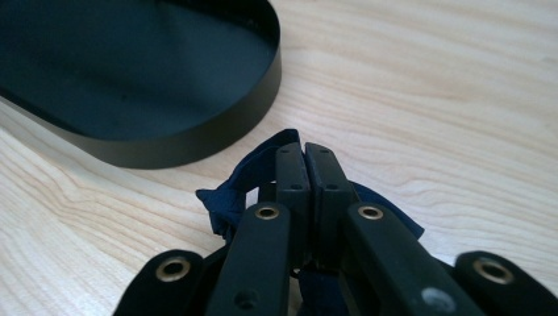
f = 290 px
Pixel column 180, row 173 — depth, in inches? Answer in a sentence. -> Pixel column 180, row 173 lies at roughly 6.4 in from the camera.
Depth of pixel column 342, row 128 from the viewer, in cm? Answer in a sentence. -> The camera sees pixel column 342, row 128 at a depth of 17.3 cm.
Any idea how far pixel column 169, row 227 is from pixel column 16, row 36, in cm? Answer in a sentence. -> The vector from pixel column 169, row 227 to pixel column 16, row 36 has a length of 22.8 cm.
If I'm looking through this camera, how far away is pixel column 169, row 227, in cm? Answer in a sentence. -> Along the camera's viewing axis, pixel column 169, row 227 is 14.5 cm out.
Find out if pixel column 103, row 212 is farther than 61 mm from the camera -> yes
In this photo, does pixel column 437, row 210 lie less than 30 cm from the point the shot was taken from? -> yes
